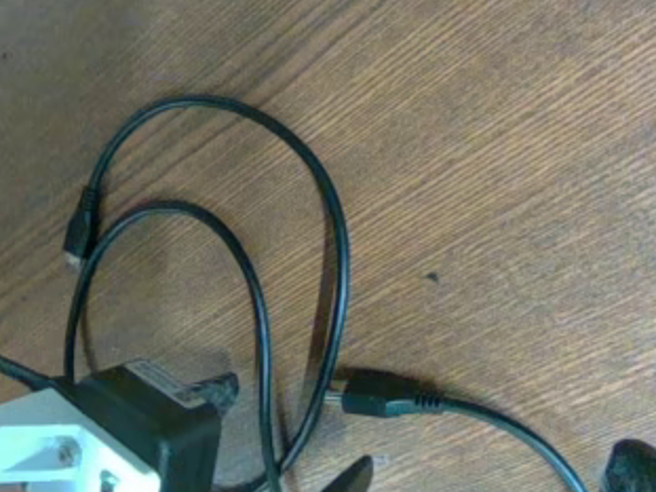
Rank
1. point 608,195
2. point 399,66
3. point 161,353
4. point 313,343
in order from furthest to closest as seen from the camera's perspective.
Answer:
point 161,353 > point 313,343 > point 399,66 > point 608,195

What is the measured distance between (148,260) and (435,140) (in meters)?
0.162

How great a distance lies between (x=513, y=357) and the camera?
0.291 meters

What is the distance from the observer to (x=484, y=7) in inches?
10.98

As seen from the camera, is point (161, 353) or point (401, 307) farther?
point (161, 353)

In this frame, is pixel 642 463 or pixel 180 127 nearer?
pixel 642 463

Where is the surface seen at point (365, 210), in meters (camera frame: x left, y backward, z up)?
(-0.016, -0.307, 0.016)

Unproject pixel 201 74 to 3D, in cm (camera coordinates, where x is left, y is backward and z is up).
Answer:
(6.3, -33.2, 8.4)

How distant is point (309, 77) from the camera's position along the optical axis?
31.0 cm

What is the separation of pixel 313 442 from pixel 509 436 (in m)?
0.091

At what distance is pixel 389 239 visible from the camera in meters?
0.305

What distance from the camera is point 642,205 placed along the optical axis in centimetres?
26.7

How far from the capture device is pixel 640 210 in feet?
0.876

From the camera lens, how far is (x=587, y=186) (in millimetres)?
273

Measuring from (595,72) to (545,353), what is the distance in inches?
4.43

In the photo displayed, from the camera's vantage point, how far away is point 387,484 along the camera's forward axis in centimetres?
32.0

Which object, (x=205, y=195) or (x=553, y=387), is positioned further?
(x=205, y=195)

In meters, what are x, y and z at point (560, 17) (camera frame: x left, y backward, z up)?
(-0.090, -0.269, 0.089)

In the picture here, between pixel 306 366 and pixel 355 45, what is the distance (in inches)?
5.89

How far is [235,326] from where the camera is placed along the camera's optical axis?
1.116 ft

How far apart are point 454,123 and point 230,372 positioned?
16.2 cm

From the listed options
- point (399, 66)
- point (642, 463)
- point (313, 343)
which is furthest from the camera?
point (313, 343)

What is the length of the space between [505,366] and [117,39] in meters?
0.250
